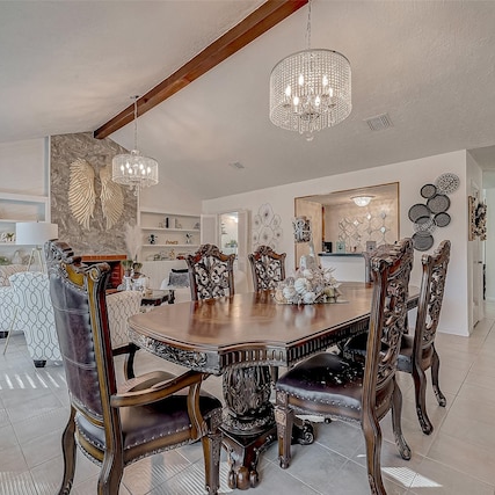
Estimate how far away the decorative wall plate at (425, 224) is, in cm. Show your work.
Edge pixels: (413, 226), (435, 227)
Real size ≈ 33.1 cm
Size in the image = √((435 - 413)² + (227 - 226)²) = 22 px
Focal length ≈ 310 px
Distance from the camera = focal length × real size / size in the image = 310 × 33.1 / 22 = 466.4 cm
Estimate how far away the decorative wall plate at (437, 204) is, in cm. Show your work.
Edge pixels: (427, 204), (450, 204)
Real size ≈ 33.1 cm
Size in the image = 450 - 427 = 23 px
Distance from the camera = focal length × real size / size in the image = 310 × 33.1 / 23 = 446.1 cm
